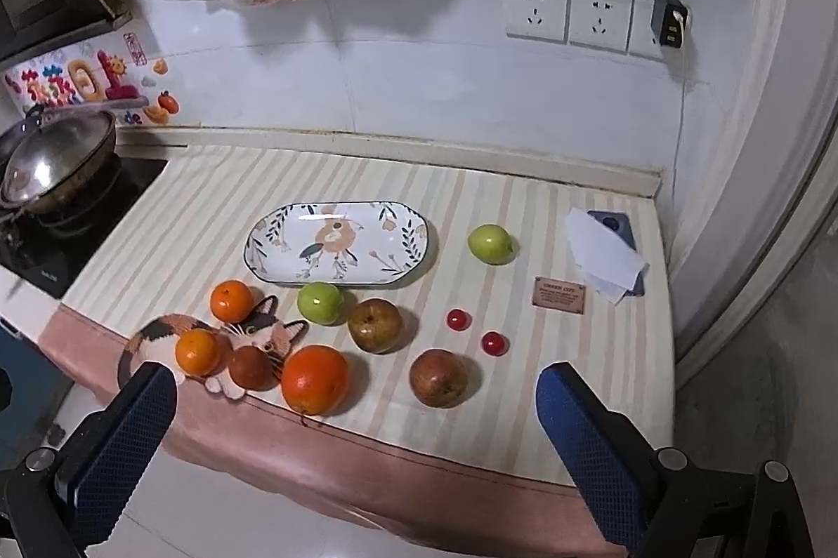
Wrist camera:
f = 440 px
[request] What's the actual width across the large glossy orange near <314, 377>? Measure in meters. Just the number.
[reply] 0.075
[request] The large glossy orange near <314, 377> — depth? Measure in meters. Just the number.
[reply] 0.456
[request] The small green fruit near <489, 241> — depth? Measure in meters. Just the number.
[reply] 0.562
